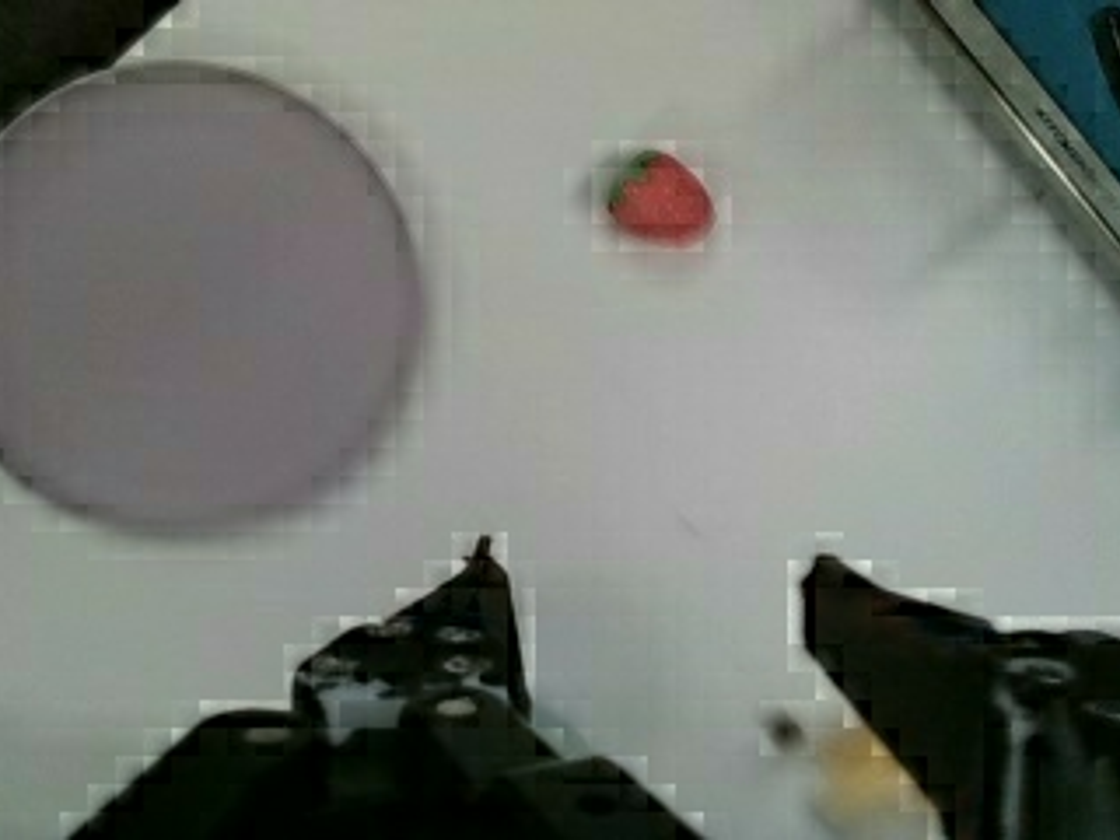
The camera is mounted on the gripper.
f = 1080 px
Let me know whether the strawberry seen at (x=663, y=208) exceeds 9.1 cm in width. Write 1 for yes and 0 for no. 0
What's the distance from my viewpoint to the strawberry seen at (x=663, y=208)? I'd say 0.522 m.
